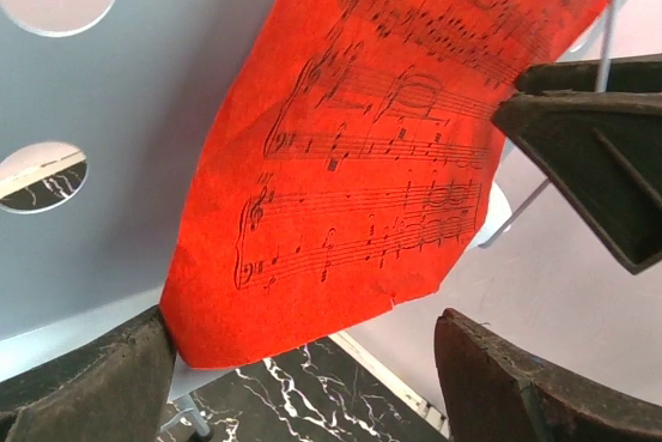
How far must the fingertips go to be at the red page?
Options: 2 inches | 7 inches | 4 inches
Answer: 4 inches
